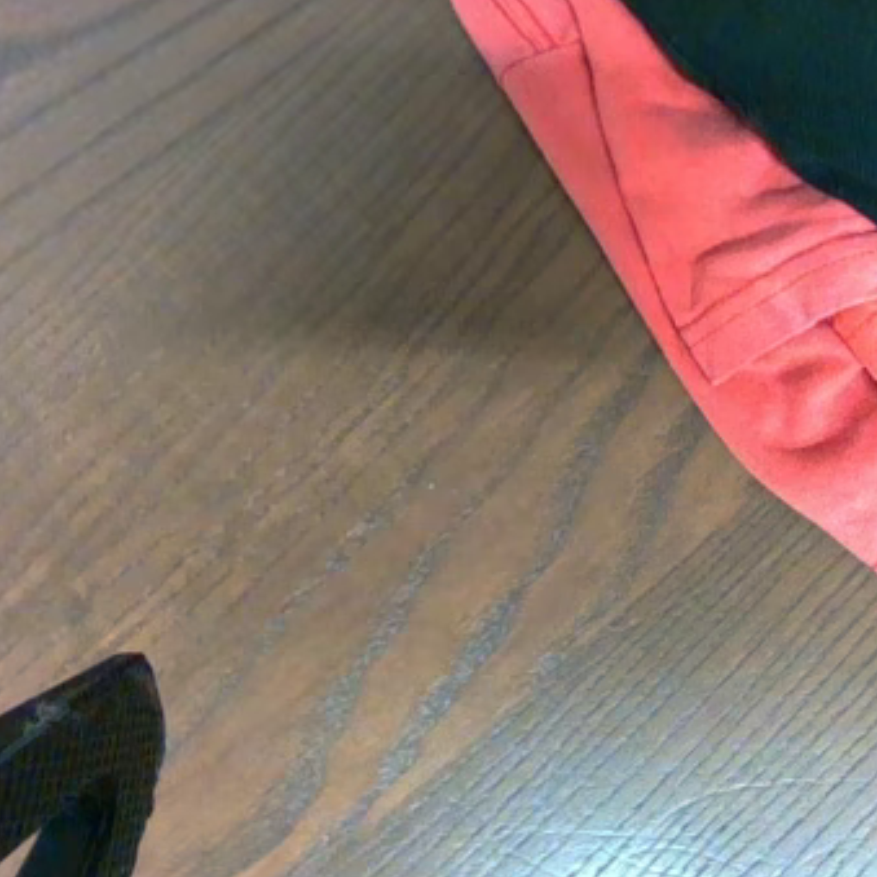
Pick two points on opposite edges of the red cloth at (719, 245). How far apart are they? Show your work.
True span ≈ 5.5 cm
Opposite edges: (640, 315), (798, 177)
Apparent span = √((798 - 640)² + (315 - 177)²) = 210 px
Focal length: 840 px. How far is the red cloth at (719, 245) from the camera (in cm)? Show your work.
Depth = focal length · true span / apparent span = 840 · 5.5 / 210 = 22.0 cm
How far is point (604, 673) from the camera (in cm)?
22.6
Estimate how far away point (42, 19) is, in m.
0.266
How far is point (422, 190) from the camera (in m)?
0.249
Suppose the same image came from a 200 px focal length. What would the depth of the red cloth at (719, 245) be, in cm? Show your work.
Depth = focal length · true span / apparent span = 200 · 5.5 / 210 = 5.2 cm
